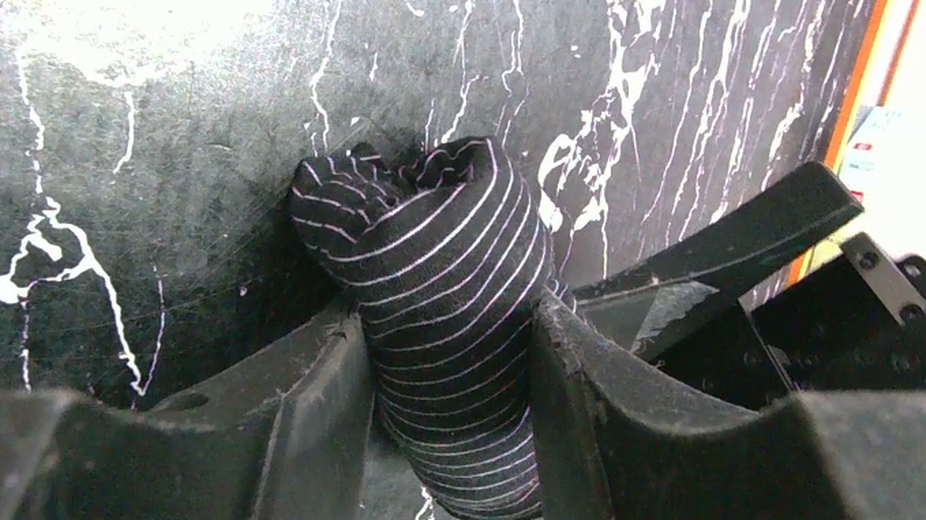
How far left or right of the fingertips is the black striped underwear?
0.4 cm to the left.
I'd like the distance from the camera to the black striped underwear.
11.5 cm.
